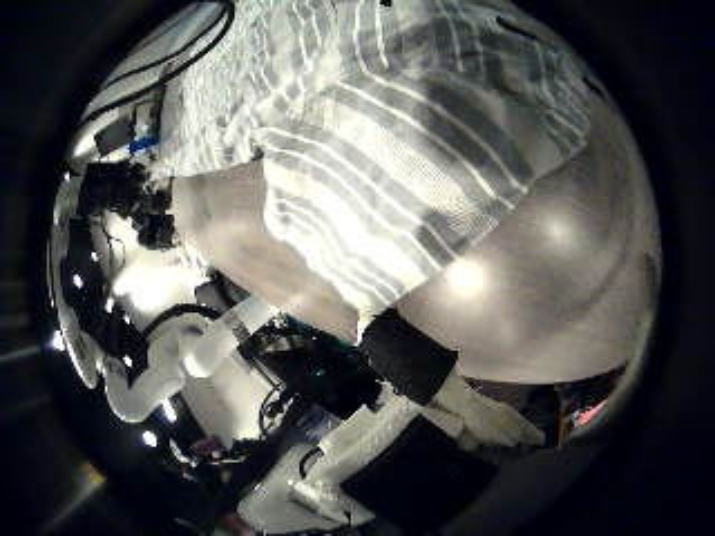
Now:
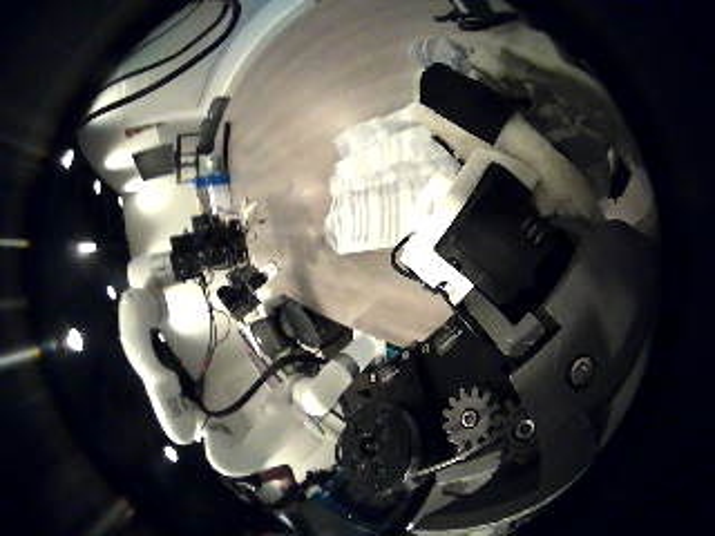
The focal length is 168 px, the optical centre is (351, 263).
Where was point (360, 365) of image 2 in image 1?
[250, 328]
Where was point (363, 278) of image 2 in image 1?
[217, 217]
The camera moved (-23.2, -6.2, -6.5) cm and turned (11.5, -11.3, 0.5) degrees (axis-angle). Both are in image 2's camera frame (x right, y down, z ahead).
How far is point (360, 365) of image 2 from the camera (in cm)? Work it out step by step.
Match in image 1: (250, 328)
Lens distortion: too large to triangulate
Depth by eye ≈ 48.4 cm
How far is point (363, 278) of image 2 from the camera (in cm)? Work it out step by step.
Match in image 1: (217, 217)
Lens distortion: too large to triangulate
Depth by eye ≈ 39.4 cm
